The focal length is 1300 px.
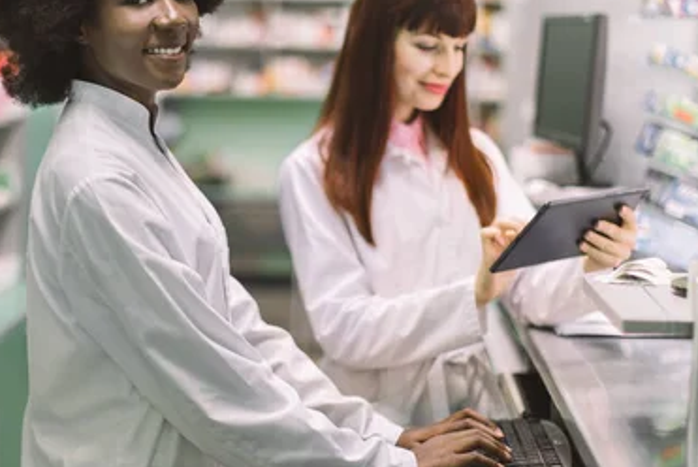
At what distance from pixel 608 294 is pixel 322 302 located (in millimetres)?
800

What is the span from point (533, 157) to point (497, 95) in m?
4.00

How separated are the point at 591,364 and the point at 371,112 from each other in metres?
0.64

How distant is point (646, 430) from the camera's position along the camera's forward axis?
6.18 ft

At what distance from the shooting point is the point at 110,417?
175cm

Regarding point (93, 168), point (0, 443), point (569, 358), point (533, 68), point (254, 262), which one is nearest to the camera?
point (93, 168)

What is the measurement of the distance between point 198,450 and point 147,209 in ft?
1.18

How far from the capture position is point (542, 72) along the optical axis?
5028 mm

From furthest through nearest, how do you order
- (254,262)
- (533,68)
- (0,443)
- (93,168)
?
(254,262)
(533,68)
(0,443)
(93,168)

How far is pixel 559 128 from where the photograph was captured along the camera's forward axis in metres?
4.69

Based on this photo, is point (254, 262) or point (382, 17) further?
point (254, 262)

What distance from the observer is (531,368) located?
10.0 ft

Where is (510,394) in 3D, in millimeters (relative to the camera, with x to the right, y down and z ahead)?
(349, 347, 2847)

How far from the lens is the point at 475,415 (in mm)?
2080

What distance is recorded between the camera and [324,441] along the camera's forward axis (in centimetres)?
176

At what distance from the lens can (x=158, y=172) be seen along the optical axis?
1836 mm

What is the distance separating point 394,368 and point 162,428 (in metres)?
0.81

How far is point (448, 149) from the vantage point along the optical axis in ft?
8.62

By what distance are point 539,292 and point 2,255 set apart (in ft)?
9.61

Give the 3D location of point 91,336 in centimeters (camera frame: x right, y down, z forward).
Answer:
(-34, 14, 173)

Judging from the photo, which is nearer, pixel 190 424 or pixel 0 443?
pixel 190 424

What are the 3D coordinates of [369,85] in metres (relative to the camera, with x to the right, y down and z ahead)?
(0.04, -0.29, 2.56)

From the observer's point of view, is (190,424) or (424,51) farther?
(424,51)
